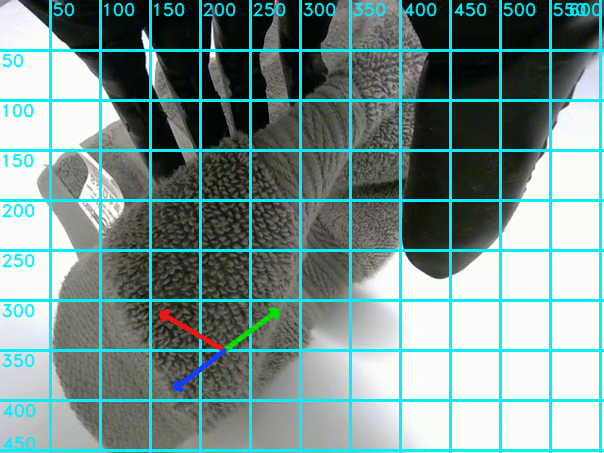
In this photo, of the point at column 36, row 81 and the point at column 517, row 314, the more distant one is the point at column 36, row 81.
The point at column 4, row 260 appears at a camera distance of 249 mm.
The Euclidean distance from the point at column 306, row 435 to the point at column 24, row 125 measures 358 mm.
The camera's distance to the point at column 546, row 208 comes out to 208 mm.
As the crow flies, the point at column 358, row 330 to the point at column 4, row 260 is 240 mm.
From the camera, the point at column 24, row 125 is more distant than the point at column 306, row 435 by 161 mm.
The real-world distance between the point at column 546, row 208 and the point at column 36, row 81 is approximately 460 mm.
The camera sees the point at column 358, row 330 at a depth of 191 mm.
